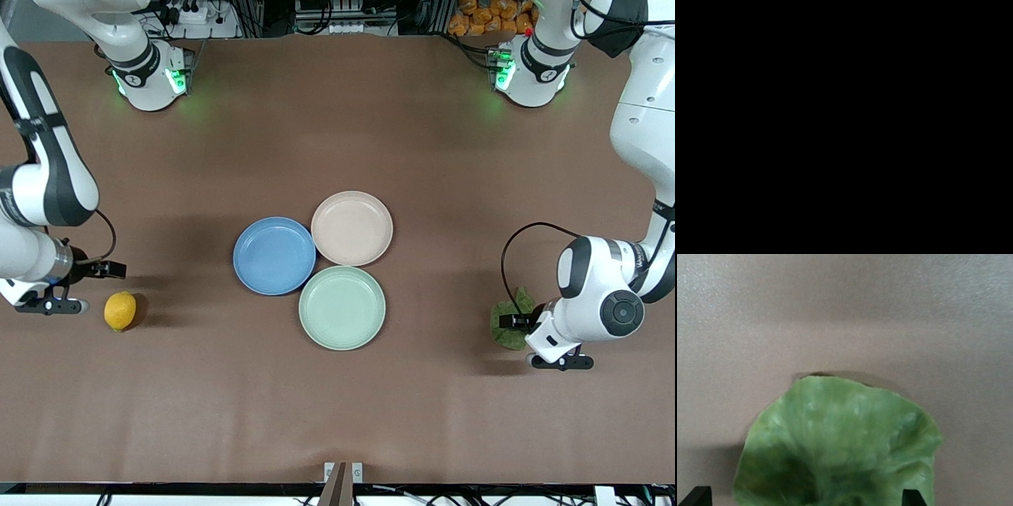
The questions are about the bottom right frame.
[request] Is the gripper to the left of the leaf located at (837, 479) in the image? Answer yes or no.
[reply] yes
